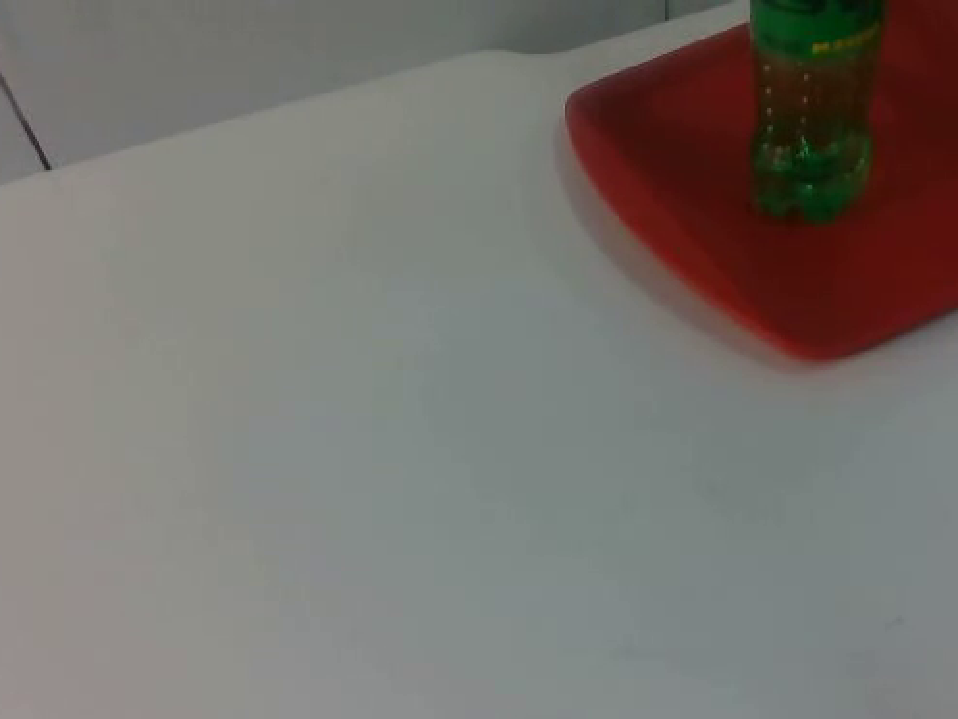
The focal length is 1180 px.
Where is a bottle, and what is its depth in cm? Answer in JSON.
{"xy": [816, 47], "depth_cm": 52.6}
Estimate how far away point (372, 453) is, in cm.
53.7
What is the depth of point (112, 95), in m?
0.679
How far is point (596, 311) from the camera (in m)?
0.585
